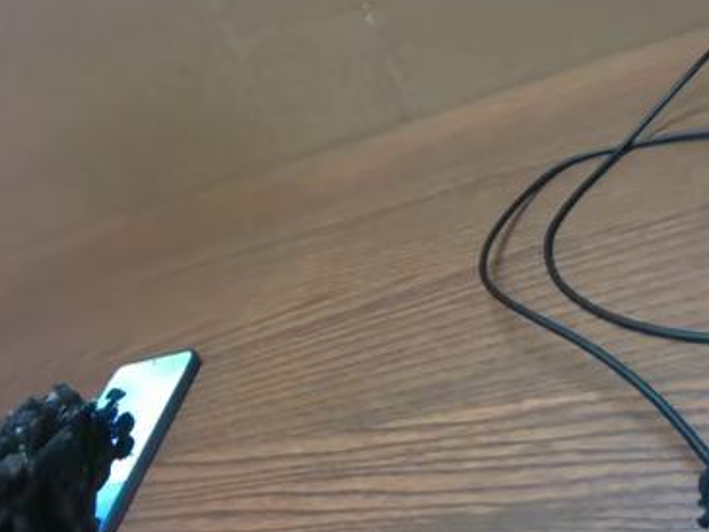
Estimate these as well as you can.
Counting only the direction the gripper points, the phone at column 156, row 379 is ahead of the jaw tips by 0.27 metres.
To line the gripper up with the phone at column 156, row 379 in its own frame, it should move 0.18 metres to the left and 0.23 metres down.
